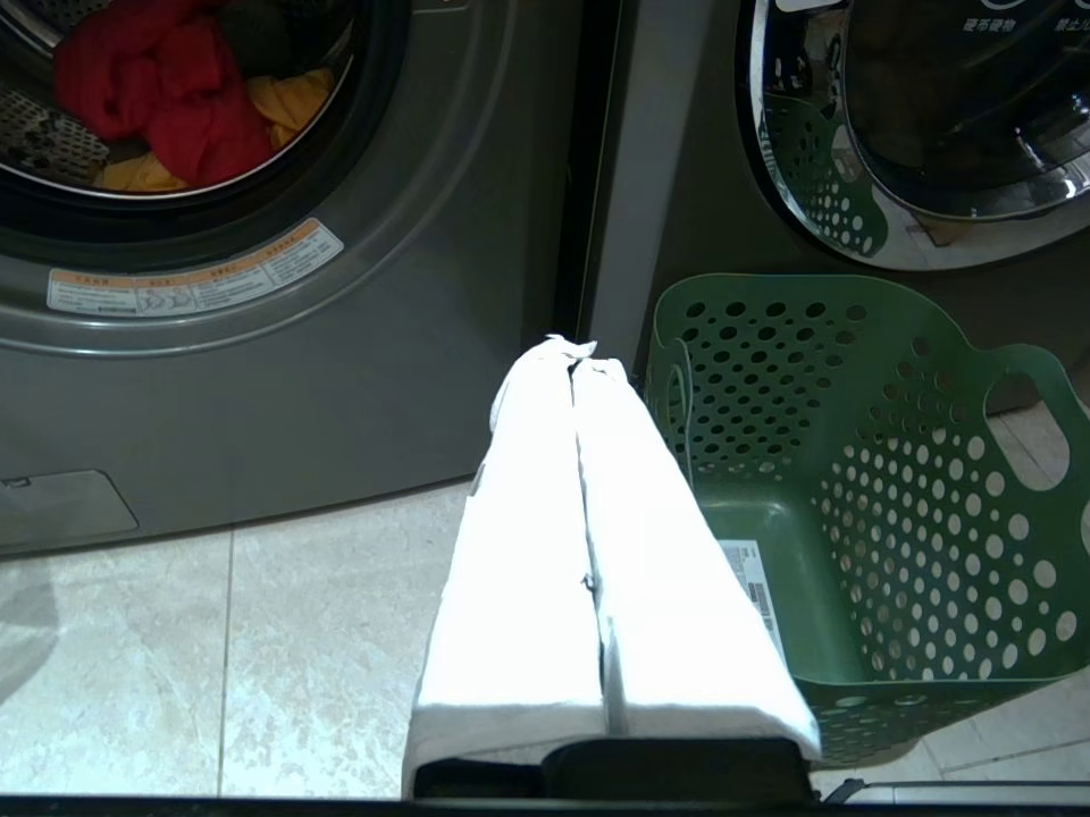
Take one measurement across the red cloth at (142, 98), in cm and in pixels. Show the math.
True span ≈ 14.6 cm
Edges: (79, 119), (236, 69)
Span in pixels = sqrt((236 - 79)^2 + (119 - 69)^2) = 165 px
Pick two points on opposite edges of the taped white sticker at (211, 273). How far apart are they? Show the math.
True span ≈ 24.7 cm
Edges: (49, 306), (343, 247)
Span in pixels = sqrt((343 - 49)^2 + (306 - 247)^2) = 300 px
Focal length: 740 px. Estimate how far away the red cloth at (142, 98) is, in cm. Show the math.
Depth = focal length * true span / span in pixels = 740 * 14.6 / 165 = 65.5 cm
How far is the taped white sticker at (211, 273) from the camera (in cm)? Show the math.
Depth = focal length * true span / span in pixels = 740 * 24.7 / 300 = 60.9 cm
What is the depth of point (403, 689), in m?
0.74
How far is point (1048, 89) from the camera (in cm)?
59.7
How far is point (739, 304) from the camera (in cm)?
71.5
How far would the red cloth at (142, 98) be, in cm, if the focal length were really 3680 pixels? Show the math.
Depth = focal length * true span / span in pixels = 3680 * 14.6 / 165 = 325.6 cm
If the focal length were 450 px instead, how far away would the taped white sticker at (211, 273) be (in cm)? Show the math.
Depth = focal length * true span / span in pixels = 450 * 24.7 / 300 = 37.0 cm
